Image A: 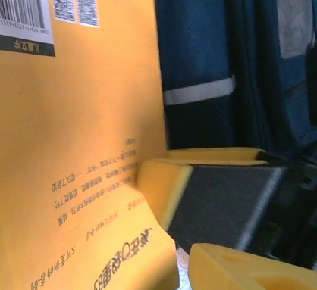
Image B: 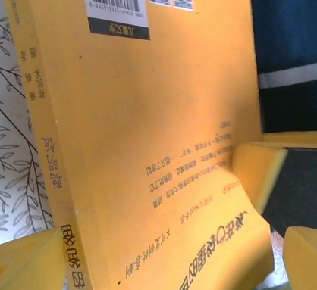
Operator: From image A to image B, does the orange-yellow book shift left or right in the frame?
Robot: right
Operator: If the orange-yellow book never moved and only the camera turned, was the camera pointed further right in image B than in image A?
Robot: no
